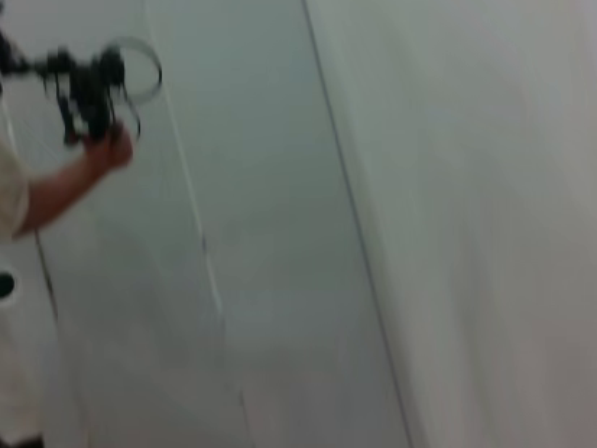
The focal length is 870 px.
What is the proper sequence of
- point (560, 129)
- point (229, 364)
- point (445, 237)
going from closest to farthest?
point (560, 129) → point (445, 237) → point (229, 364)

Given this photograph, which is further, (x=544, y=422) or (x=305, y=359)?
(x=305, y=359)

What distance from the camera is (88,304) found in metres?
1.749

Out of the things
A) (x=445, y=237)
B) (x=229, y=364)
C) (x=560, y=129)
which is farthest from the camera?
(x=229, y=364)

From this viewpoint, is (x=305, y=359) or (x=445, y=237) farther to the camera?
(x=305, y=359)

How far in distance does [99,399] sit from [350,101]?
777mm

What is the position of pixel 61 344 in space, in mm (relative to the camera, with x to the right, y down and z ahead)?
(-473, 241, 1746)

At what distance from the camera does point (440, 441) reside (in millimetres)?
1679

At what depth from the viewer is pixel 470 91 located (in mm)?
1293

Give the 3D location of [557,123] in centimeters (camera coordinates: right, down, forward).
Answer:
(32.0, -12.6, 110.6)

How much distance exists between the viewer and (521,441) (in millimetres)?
1374

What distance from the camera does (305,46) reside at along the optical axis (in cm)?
180.4

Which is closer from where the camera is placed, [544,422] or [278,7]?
[544,422]

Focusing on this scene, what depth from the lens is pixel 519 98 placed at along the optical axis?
1176mm

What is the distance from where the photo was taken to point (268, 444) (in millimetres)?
1790

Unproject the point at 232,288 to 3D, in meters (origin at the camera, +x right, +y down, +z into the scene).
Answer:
(-0.135, 0.131, 1.778)

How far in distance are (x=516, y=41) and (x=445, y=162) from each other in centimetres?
29.2

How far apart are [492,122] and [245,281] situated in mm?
703

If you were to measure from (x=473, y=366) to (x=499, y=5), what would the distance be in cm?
59.8

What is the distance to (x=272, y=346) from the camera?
178.7 centimetres

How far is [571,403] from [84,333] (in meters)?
0.955

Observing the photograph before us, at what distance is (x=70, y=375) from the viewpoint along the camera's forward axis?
5.742 feet

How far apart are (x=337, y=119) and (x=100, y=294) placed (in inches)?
23.59
